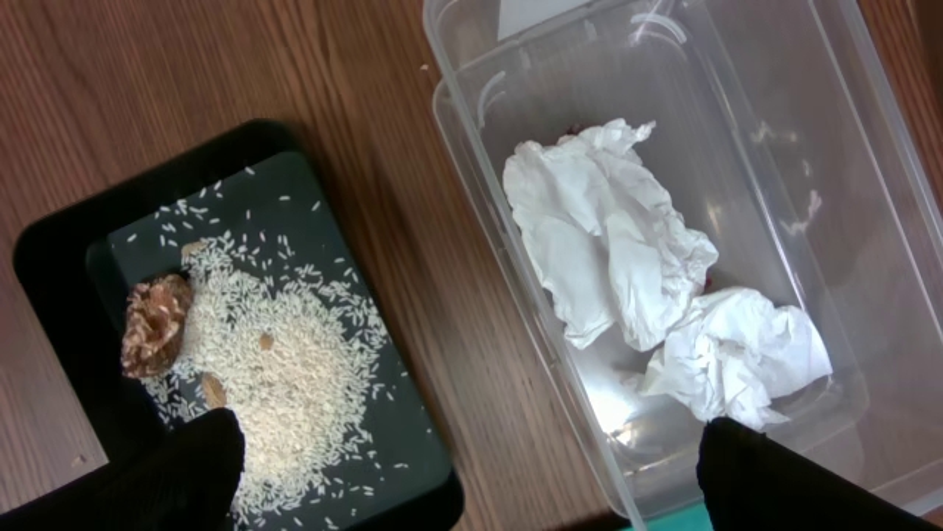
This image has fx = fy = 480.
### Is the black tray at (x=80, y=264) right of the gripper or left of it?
left

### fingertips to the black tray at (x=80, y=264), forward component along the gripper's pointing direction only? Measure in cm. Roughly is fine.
21

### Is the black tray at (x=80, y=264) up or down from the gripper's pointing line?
down

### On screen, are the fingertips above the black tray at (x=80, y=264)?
no

